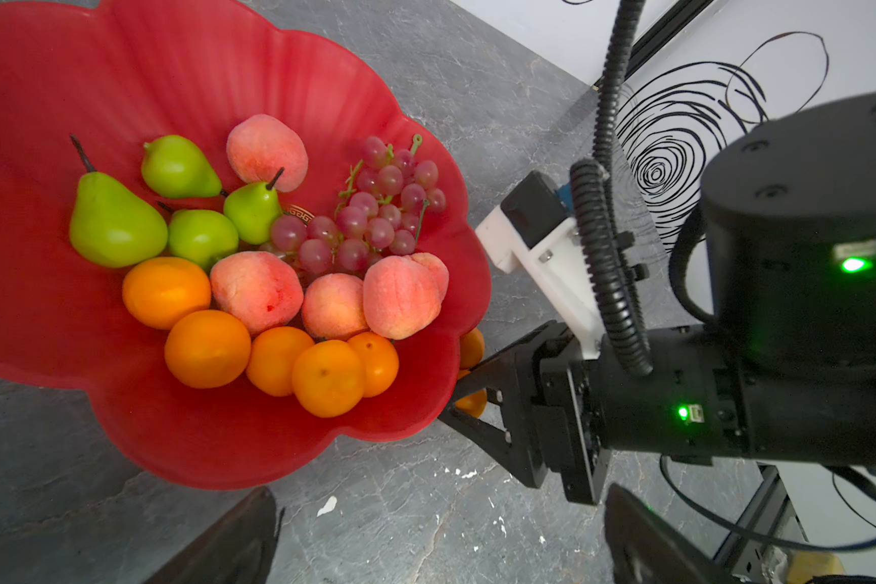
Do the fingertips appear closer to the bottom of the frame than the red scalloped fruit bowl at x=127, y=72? Yes.
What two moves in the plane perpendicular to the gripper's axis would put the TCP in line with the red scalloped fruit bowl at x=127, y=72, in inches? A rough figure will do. The gripper should go 6 inches to the left and 4 inches up.
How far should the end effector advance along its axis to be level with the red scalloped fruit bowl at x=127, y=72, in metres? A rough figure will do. Close to 0.14 metres.
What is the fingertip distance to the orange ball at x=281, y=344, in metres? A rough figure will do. Looks like 0.11 metres.
